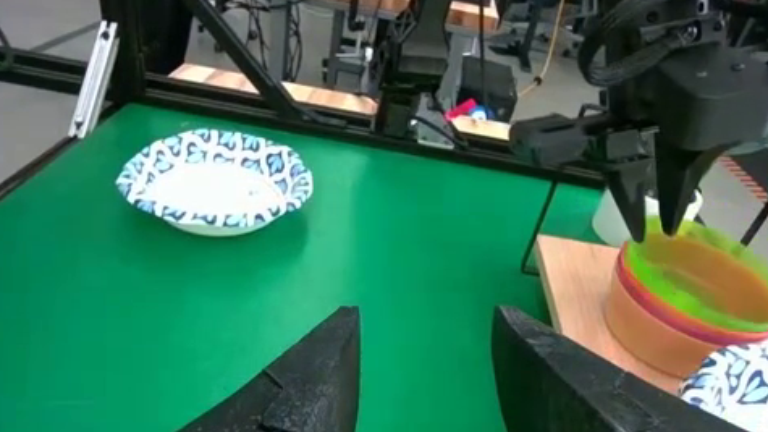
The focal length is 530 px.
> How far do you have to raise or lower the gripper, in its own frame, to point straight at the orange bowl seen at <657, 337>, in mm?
down by 136mm
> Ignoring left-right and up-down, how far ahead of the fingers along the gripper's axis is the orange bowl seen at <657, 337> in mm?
~236mm
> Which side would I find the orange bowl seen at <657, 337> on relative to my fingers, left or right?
right
